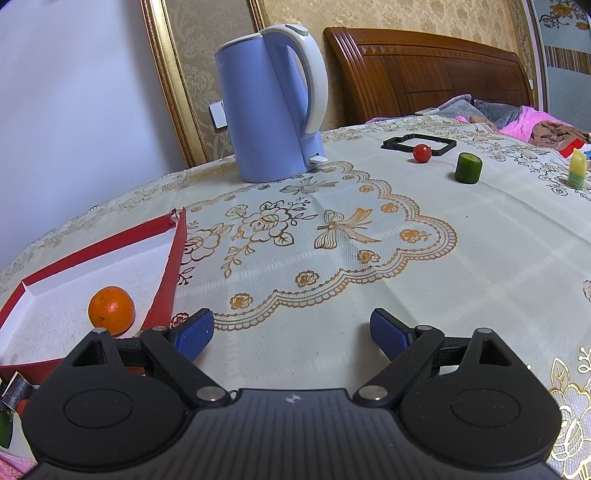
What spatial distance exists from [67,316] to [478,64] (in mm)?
1935

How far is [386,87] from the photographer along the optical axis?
923 mm

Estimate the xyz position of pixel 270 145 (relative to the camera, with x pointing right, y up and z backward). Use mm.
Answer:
(-32, 147, -383)

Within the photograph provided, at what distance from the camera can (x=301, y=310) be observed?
183 mm

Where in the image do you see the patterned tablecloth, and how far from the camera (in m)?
(332, 236), 0.250 m

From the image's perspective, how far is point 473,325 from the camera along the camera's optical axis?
0.134 metres

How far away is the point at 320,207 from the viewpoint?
29.8 centimetres

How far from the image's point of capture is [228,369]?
15.4 centimetres

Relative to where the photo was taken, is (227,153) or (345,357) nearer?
(345,357)

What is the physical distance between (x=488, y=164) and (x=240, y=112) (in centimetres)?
37.1

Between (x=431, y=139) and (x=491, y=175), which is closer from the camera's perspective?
(x=491, y=175)

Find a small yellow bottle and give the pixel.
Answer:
[577, 171]

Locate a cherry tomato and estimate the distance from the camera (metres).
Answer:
(422,153), 0.347 metres

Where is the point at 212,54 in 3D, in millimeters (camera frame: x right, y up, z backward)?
(-264, 637, -726)

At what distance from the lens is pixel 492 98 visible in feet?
3.761

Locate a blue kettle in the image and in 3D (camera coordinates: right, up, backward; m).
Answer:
(272,106), at (-0.029, 0.198, -0.356)

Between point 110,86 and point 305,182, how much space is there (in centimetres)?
88.4

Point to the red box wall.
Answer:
(168, 281)

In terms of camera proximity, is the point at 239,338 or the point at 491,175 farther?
the point at 491,175

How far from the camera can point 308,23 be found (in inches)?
31.95

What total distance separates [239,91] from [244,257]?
10.07 inches

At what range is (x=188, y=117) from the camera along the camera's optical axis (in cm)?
78.7
